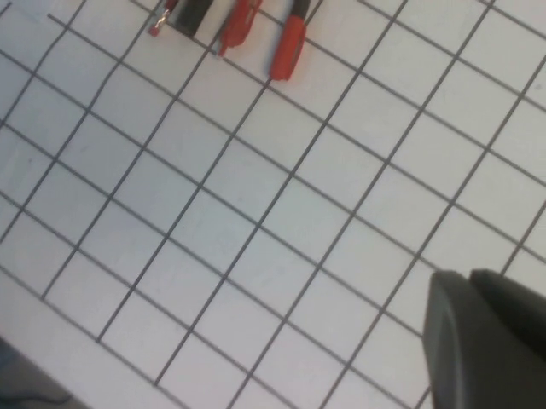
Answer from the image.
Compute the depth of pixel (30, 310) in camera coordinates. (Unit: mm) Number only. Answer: 355
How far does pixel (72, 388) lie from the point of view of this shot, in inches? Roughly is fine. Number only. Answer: 14
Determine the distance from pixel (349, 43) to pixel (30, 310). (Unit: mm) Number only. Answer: 282
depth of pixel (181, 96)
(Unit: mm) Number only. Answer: 356
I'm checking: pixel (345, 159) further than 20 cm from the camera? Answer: Yep.
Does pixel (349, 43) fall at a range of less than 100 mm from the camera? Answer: Nope.
